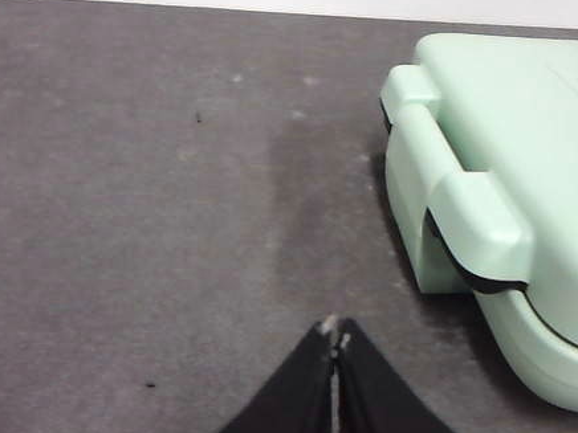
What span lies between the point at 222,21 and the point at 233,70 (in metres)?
0.133

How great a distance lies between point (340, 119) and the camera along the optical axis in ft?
1.505

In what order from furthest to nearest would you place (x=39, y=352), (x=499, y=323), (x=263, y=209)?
(x=263, y=209), (x=39, y=352), (x=499, y=323)

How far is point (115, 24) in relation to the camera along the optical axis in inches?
23.61

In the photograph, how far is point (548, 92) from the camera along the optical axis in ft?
1.001

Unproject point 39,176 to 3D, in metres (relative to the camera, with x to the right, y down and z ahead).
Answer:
(-0.147, -0.024, 0.368)

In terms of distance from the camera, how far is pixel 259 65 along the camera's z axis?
540 millimetres

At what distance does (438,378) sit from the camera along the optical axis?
0.852 feet

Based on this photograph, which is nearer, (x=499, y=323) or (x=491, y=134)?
(x=499, y=323)

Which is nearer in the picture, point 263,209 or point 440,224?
point 440,224

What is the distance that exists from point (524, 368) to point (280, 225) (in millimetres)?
160

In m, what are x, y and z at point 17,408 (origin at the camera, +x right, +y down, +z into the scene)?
(-0.102, 0.072, 0.240)

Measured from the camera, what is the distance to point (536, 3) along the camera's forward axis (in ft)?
2.245

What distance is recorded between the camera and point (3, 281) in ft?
0.970

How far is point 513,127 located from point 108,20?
46.4cm

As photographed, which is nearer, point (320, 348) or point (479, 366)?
point (320, 348)

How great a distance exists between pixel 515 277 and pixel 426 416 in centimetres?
15.1

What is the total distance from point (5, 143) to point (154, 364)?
0.216 m

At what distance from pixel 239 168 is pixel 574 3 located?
1.716ft

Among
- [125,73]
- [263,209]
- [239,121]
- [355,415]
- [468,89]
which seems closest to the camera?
[355,415]

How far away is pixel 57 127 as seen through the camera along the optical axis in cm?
42.0

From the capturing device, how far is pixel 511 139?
0.259 m

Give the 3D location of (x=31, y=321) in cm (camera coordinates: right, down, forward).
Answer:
(-11.2, 4.6, 27.6)
